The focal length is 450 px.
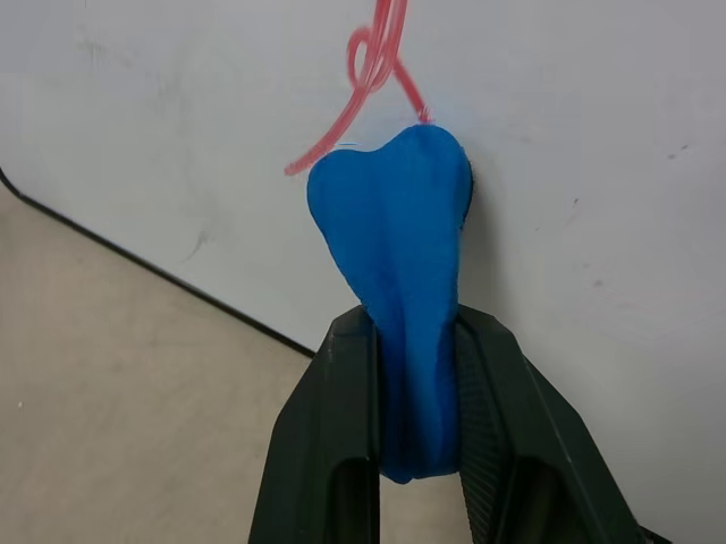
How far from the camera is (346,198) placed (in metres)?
0.094

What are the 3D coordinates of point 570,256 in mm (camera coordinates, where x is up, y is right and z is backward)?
(3, 47, -99)

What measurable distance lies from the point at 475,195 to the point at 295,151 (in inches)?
1.92

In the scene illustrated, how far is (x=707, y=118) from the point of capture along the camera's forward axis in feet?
0.250

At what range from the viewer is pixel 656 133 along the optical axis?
0.263 ft

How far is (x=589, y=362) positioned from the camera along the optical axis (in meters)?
0.113

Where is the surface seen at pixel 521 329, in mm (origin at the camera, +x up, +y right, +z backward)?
(-15, 43, -116)

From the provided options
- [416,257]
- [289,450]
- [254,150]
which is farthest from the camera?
[254,150]

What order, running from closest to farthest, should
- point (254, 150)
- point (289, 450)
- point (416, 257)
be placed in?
point (289, 450) → point (416, 257) → point (254, 150)

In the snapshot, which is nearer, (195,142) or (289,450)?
(289,450)

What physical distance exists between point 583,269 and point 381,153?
5.2 cm

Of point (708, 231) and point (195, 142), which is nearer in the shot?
point (708, 231)

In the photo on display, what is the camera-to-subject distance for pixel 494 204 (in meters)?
0.102

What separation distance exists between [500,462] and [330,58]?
88mm

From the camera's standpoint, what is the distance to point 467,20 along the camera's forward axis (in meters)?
0.084

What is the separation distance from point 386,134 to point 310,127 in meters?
0.021

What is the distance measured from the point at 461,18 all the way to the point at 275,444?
3.24 inches

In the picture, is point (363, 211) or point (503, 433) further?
point (363, 211)

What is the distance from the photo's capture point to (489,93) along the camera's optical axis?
9.0cm

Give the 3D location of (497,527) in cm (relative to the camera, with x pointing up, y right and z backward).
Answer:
(-3.8, 2.1, -6.6)

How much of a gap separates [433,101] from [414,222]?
3.0cm

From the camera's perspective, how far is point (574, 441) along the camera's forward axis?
0.206 feet

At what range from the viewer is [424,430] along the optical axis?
0.078 m
